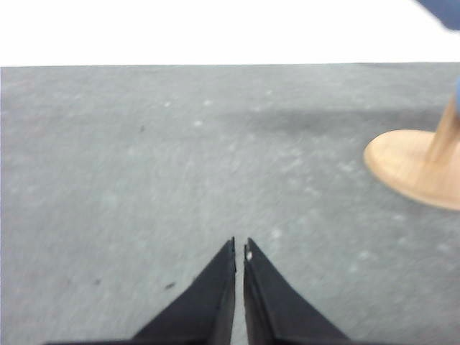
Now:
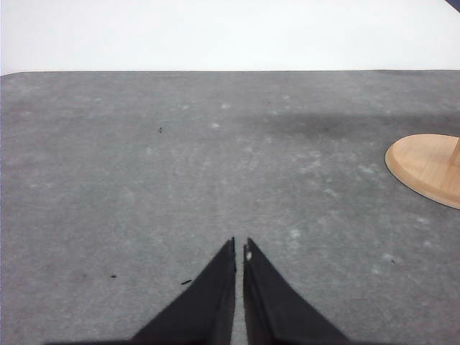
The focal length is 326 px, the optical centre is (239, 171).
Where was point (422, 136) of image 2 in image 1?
[400, 132]
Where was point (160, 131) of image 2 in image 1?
[142, 130]
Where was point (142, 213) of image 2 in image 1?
[125, 216]
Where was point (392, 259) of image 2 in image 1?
[368, 257]
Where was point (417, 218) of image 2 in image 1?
[393, 216]
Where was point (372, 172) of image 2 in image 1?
[351, 169]
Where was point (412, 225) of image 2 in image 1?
[388, 222]
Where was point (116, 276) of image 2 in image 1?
[100, 281]
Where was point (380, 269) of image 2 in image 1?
[357, 267]
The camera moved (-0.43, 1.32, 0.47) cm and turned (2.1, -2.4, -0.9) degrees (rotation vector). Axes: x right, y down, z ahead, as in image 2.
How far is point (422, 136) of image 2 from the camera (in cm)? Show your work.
In image 1: (400, 132)
Lens distortion: small
Corrected for the turn = (400, 132) rotated by (-2.1, 2.4, 0.9) degrees = (417, 146)
Disparity in y = 146 - 136 = 10 px
Pixels from centre = 146 - 171 = -25 px
Depth = (focal length × move down - pixels from centre × move ahead) / disparity = (326 × 1.32 - (-25) × 0.47) / 10 = (430.32 - (-11.75)) / 10 = 442.07 / 10 = 44.2 cm
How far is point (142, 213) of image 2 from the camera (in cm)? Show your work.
In image 1: (125, 216)
Lens distortion: small
Corrected for the turn = (125, 216) rotated by (-2.1, 2.4, 0.9) degrees = (139, 226)
Disparity in y = 226 - 213 = 13 px
Pixels from centre = 226 - 171 = 55 px
Depth = (focal length × move down - pixels from centre × move ahead) / disparity = (326 × 1.32 - 55 × 0.47) / 13 = (430.32 - 25.85) / 13 = 404.47 / 13 = 31.1 cm
